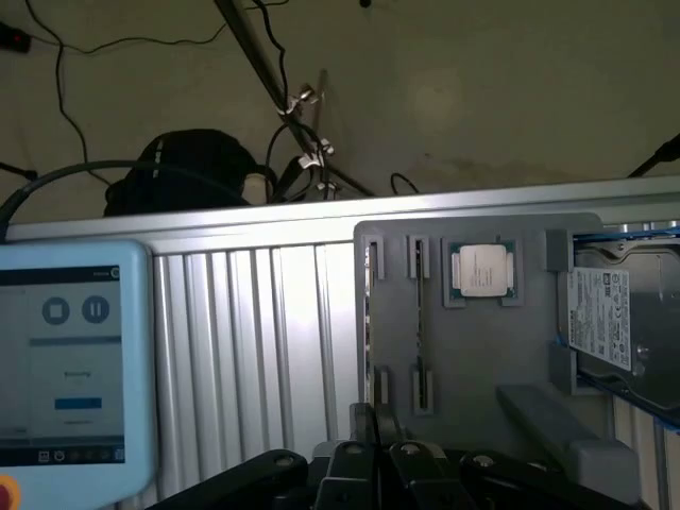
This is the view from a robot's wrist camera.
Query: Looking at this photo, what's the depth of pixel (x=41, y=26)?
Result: 127.2 cm
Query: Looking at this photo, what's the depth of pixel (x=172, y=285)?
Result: 37.3 cm
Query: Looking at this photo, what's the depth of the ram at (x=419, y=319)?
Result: 35.3 cm
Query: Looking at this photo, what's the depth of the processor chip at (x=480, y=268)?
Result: 33.9 cm
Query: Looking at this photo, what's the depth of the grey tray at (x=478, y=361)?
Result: 35.3 cm
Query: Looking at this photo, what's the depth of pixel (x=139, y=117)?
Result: 124.7 cm
